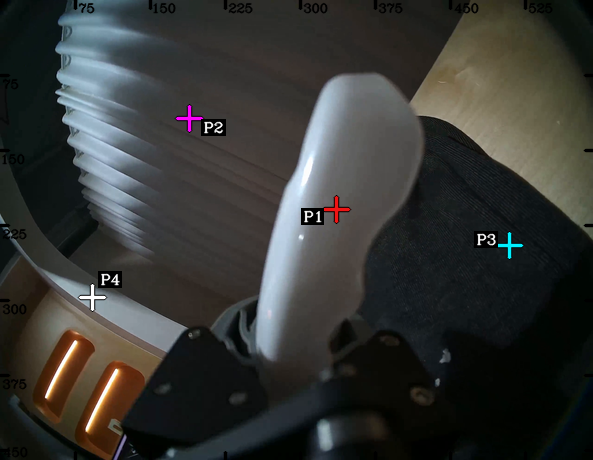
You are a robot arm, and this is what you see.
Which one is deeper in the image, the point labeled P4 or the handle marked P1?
the point labeled P4
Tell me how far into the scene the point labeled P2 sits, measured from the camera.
116.5 cm
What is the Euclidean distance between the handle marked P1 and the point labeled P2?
137.7 cm
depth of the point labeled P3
9.5 cm
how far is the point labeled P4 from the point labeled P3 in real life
210.2 cm
